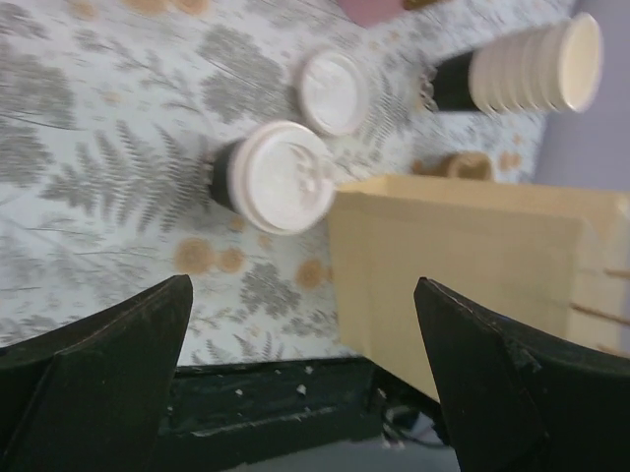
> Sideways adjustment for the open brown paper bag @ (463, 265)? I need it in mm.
132 mm right
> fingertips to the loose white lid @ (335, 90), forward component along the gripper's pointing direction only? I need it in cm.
32.5 cm
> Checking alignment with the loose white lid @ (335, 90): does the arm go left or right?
Right
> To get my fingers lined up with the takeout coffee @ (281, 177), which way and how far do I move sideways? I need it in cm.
1.9 cm left
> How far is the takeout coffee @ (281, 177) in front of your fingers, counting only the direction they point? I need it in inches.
5.6 in
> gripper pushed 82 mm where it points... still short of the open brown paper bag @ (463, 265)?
Yes
